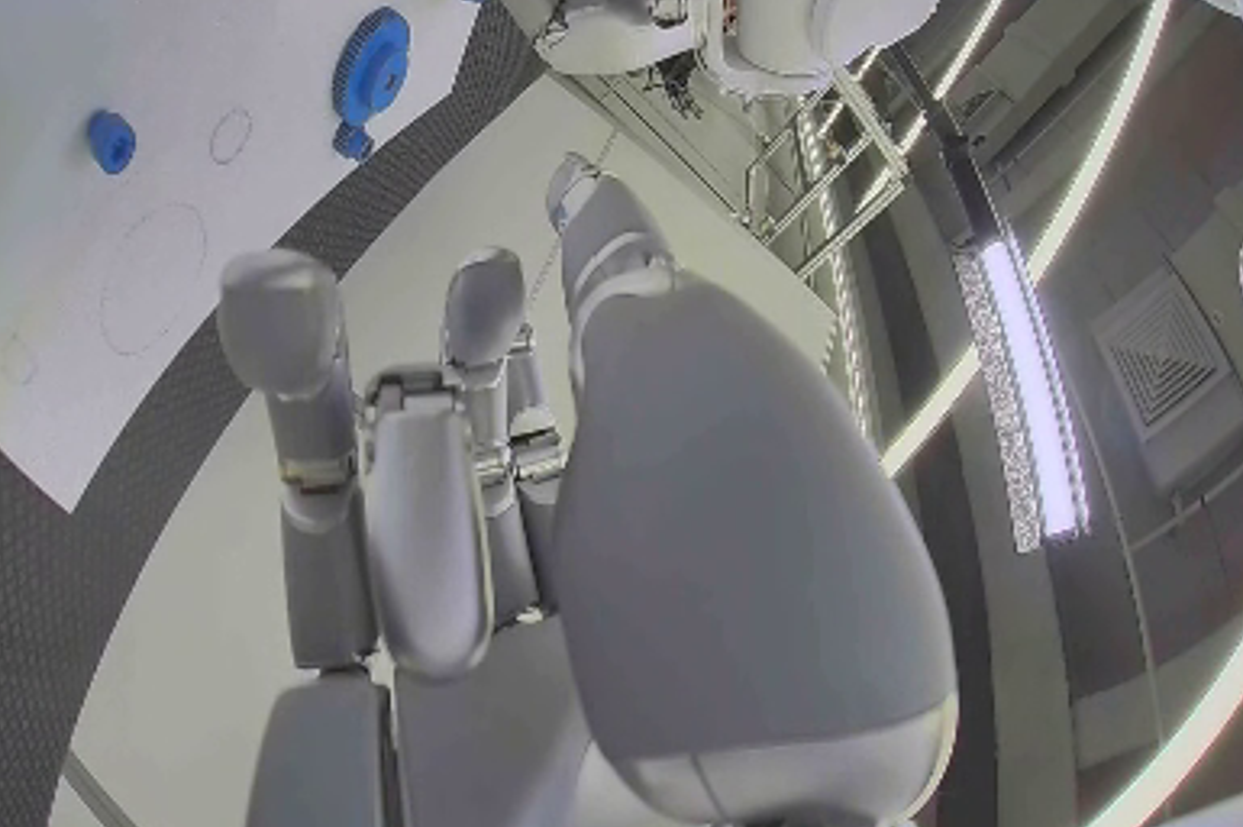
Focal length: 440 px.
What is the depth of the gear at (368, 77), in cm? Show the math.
Actual size ≈ 6.1 cm
Edges: (350, 125), (394, 14)
Size in the image = √((394 − 350)² + (125 − 14)²) = 119 px
Distance from the camera = focal length × actual size / size in the image = 440 × 6.1 / 119 = 22.6 cm
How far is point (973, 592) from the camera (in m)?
1.782
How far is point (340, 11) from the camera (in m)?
0.175
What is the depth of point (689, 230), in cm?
121.4
